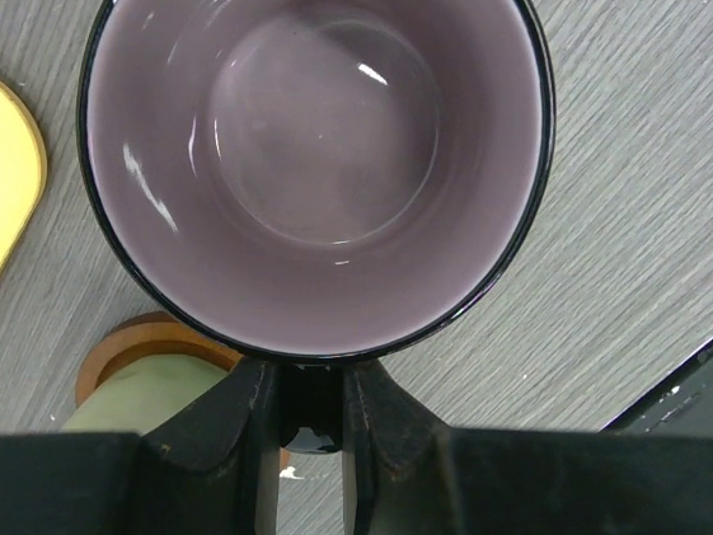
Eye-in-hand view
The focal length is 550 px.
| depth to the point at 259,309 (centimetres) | 11.9 |
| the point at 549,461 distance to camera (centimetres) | 3.4 |
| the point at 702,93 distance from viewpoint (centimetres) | 20.4 |
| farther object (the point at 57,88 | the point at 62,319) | point at 62,319 |
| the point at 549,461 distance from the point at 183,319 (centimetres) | 9.0 |
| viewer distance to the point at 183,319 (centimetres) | 11.1 |
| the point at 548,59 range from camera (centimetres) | 10.1 |
